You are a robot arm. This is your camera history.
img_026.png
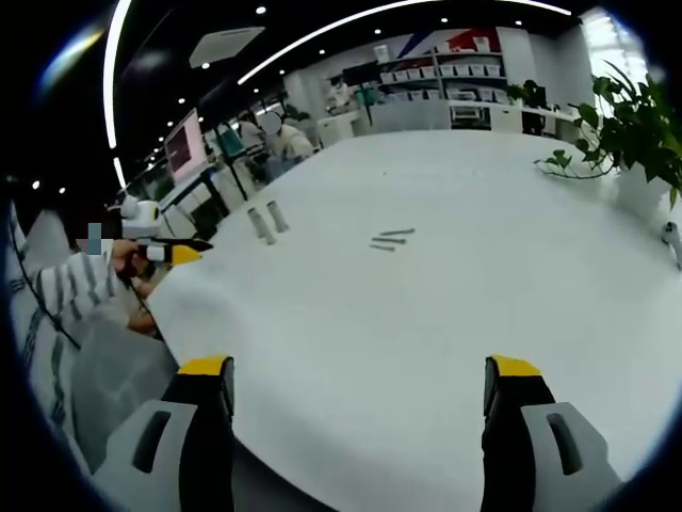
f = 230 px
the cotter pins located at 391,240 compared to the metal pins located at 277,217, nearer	cotter pins
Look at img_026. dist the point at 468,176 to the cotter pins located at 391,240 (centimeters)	27.6
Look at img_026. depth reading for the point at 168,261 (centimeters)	24.9
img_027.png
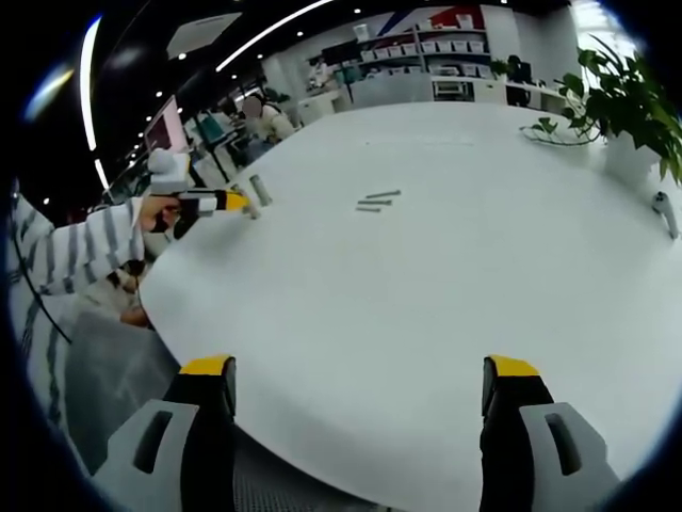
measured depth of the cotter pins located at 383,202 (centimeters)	31.7
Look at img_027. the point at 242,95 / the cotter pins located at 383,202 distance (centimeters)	593.2
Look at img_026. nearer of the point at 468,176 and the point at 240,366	point at 240,366
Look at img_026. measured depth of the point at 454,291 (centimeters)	23.3
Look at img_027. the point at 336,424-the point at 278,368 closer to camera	point at 336,424
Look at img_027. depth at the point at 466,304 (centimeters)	18.0
